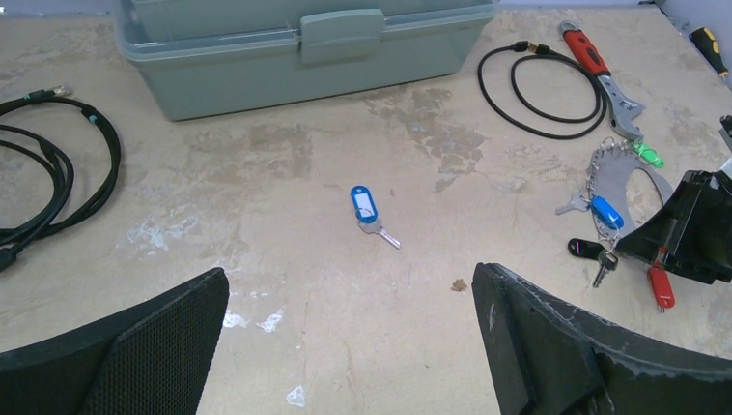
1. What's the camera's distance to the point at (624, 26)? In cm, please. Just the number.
72.4
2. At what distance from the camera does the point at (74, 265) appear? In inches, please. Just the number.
15.6
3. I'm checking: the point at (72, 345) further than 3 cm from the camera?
Yes
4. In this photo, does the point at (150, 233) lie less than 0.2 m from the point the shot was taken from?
No
